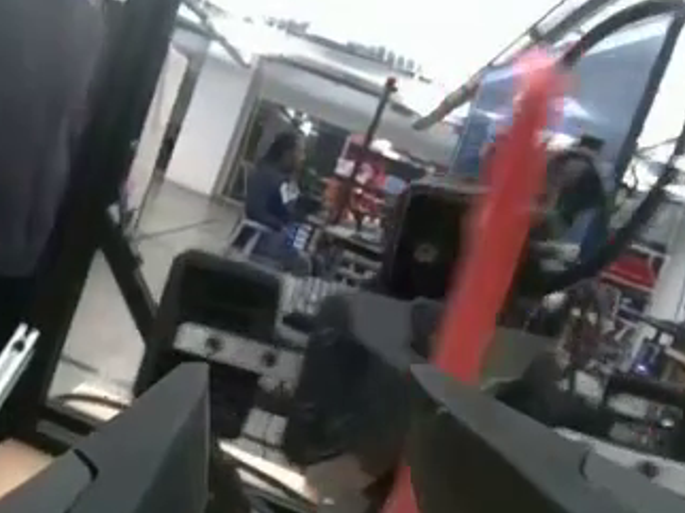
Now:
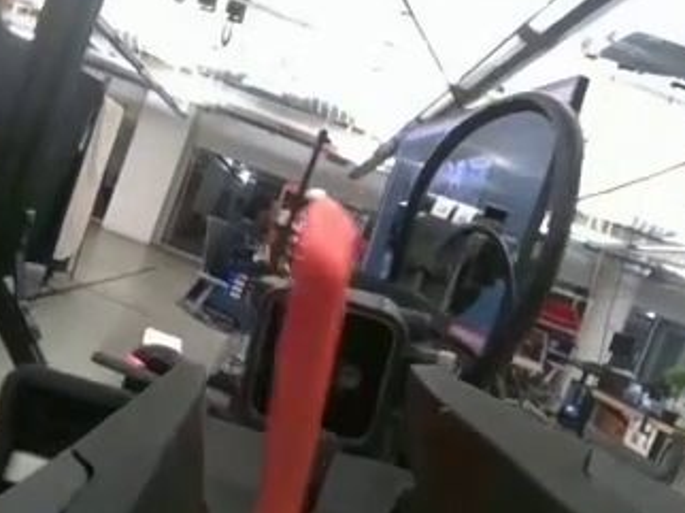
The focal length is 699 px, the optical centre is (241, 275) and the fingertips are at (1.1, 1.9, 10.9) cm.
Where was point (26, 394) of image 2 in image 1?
[192, 275]
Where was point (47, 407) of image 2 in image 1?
[207, 289]
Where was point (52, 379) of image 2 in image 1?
[215, 263]
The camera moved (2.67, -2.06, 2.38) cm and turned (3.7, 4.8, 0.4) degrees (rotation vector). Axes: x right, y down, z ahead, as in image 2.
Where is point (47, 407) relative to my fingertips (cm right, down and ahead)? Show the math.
Same point in image 1: (207, 289)
Lens distortion: small
Corrected for the turn = (207, 289) rotated by (-3.7, -4.8, -0.4) degrees = (148, 335)
Shift in x = 148 - 47 = 101 px
Pixels from centre = 148 - 241 = -93 px
Depth = (focal length * move right - pixels from centre * move ahead) / shift = (699 * 2.67 - (-93) * 2.38) / 101 = (1866.33 - (-221.34)) / 101 = 2087.67 / 101 = 20.7 cm
Right of the camera = (x - centre x) * depth / focal length = (47 - 241) * 20.7 / 699 = -5.7 cm
Down from the camera = (y - centre y) * depth / focal length = (407 - 275) * 20.7 / 699 = 3.9 cm
Offset = (right, down, depth) - fingertips = (-5.7, 3.9, 20.7) - (1.1, 1.9, 10.9) = (-6.8, 2.0, 9.8) cm
Would the fingertips close on that exact spot? no
